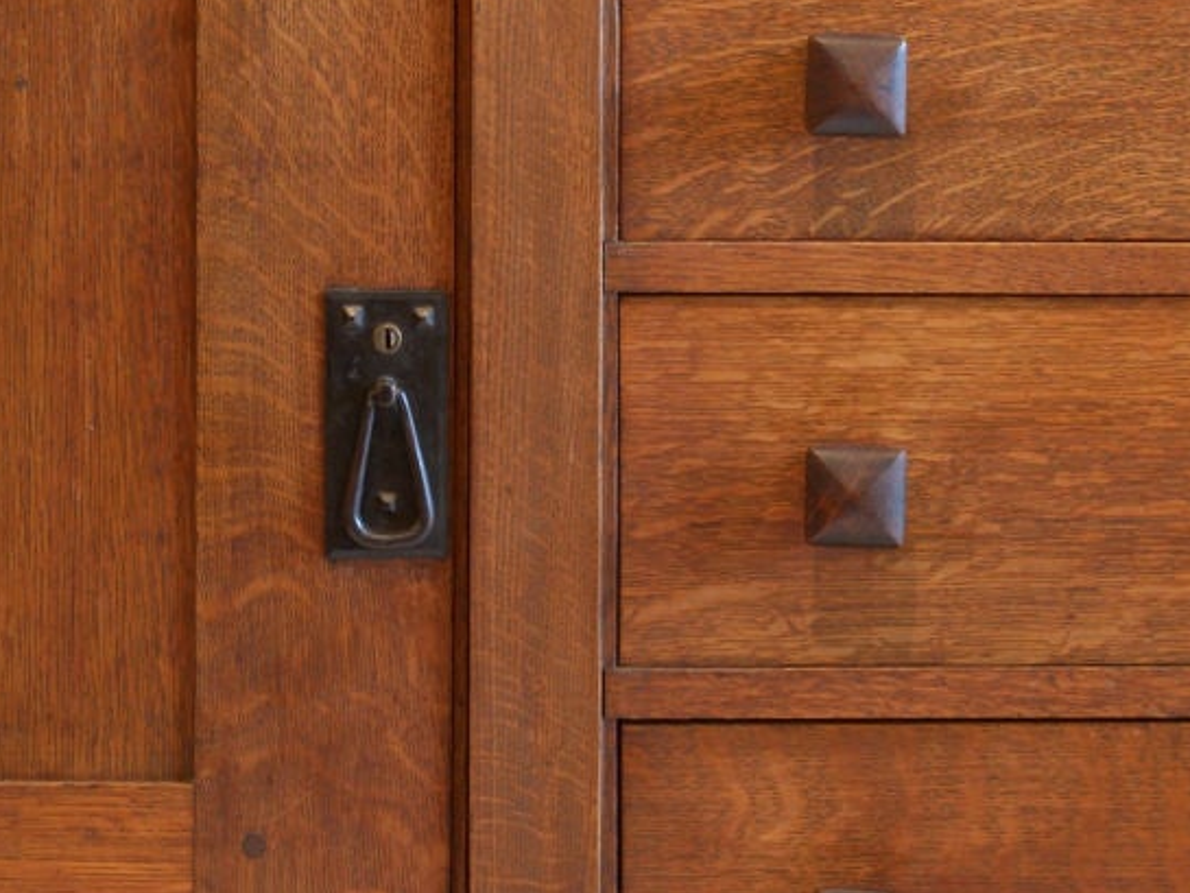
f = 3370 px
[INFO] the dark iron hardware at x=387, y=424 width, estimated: 0.05 m
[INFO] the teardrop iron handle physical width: 0.03 m
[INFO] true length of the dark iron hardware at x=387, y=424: 0.11 m
